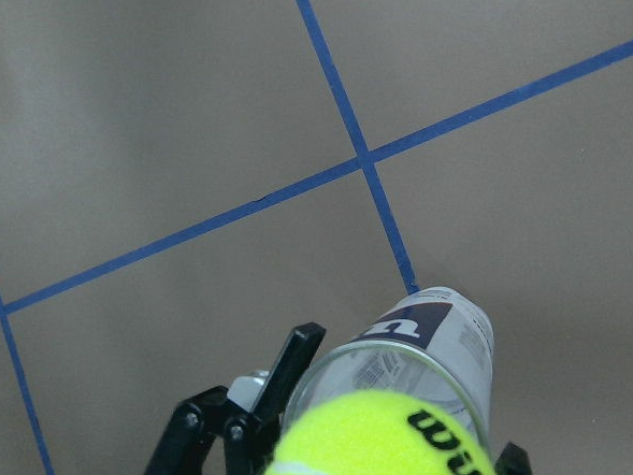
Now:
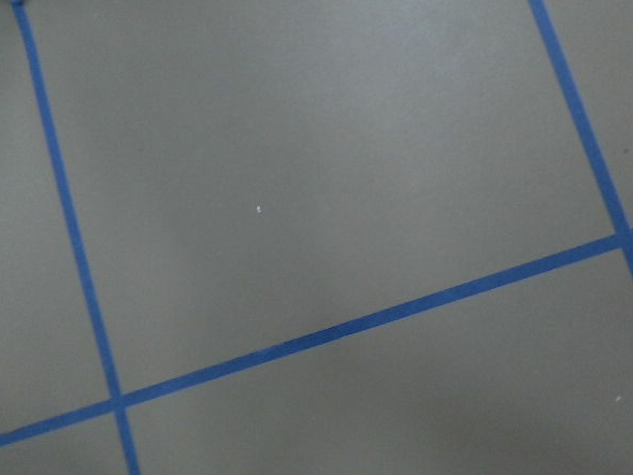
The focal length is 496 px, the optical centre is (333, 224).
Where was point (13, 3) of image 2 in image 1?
out of view
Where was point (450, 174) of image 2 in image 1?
out of view
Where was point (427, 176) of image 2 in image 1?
out of view
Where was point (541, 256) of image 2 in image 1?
out of view
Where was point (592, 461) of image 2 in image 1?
out of view
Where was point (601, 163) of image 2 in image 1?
out of view
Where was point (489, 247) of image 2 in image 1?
out of view
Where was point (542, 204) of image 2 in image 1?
out of view
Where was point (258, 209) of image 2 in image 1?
out of view
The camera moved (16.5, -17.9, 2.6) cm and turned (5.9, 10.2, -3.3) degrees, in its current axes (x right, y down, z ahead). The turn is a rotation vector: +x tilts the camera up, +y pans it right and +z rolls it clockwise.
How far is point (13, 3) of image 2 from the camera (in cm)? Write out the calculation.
In image 1: out of view, so can't triangulate
Estimated depth ≈ 40.6 cm
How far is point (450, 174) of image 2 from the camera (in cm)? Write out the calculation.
In image 1: out of view, so can't triangulate
Estimated depth ≈ 35.7 cm
